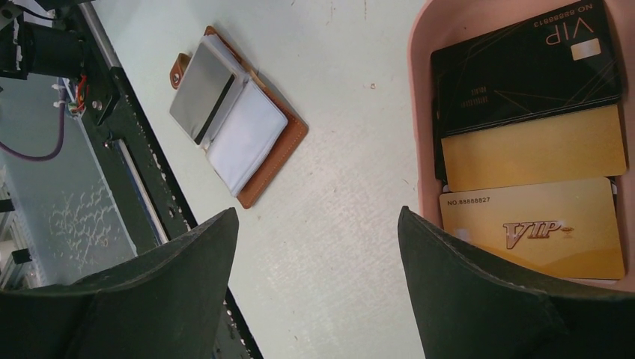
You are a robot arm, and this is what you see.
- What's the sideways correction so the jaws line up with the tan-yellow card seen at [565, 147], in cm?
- right: 13.2 cm
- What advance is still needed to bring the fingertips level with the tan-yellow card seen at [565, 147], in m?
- approximately 0.039 m
